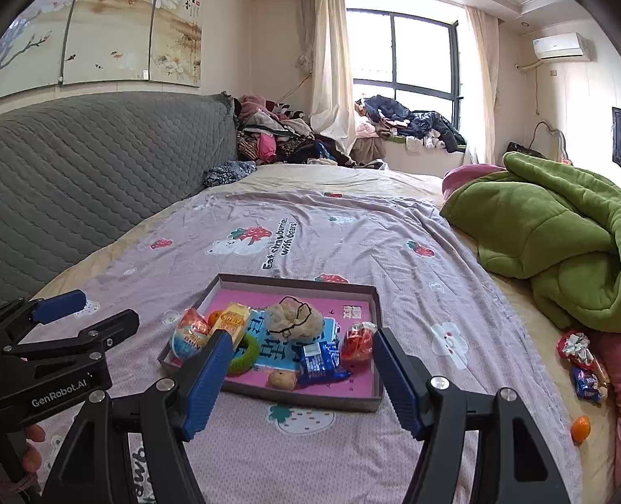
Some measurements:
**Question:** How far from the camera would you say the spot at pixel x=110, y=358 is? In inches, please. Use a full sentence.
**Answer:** From the viewpoint of this photo, the spot at pixel x=110, y=358 is 11.3 inches away.

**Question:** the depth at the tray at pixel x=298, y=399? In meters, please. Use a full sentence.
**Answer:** Seen from the camera, the tray at pixel x=298, y=399 lies at a depth of 0.257 meters.

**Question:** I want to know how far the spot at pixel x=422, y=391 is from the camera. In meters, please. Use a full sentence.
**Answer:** The depth of the spot at pixel x=422, y=391 is 0.069 meters.

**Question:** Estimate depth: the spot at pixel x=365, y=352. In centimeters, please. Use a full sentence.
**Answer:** The distance from the camera to the spot at pixel x=365, y=352 is 29.0 centimeters.

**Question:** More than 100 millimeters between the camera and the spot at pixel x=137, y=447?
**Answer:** Yes

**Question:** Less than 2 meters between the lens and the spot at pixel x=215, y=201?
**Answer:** Yes

